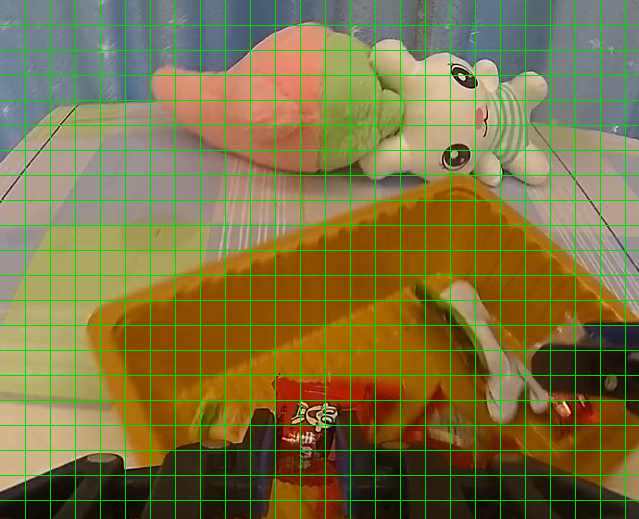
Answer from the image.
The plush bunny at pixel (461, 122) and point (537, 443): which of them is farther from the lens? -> That's the plush bunny at pixel (461, 122).
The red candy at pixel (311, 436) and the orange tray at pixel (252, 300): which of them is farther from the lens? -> The orange tray lies farther out.
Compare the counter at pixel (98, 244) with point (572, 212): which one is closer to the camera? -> The closer one is the counter at pixel (98, 244).
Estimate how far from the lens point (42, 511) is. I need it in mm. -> It's roughly 73 millimeters from the lens.
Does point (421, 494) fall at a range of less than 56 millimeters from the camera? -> Nope
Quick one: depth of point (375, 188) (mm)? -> Estimated at 473 millimeters.
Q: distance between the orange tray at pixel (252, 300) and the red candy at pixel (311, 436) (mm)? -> ~159 millimeters
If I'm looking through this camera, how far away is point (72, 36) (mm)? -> I'd say 600 millimeters.
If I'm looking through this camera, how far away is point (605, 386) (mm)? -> Roughly 155 millimeters.
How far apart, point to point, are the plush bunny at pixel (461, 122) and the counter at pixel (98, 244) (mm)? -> 326 millimeters
